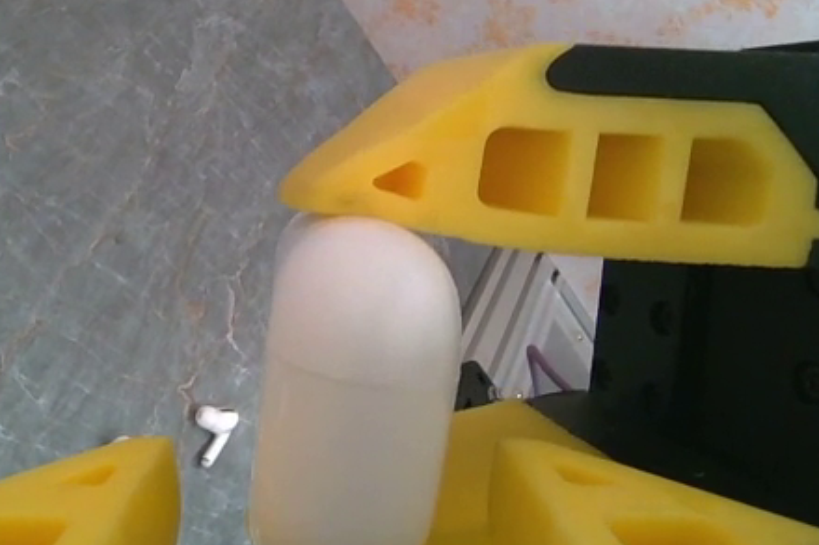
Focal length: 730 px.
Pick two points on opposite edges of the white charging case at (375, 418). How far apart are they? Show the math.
Real size ~ 2.1 cm
Edge pixels: (259, 406), (450, 426)
Apparent size = sqrt((450 - 259)**2 + (426 - 406)**2) = 192 px
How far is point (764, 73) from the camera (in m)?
0.087
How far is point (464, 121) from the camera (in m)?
0.090
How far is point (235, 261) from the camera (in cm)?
46.3
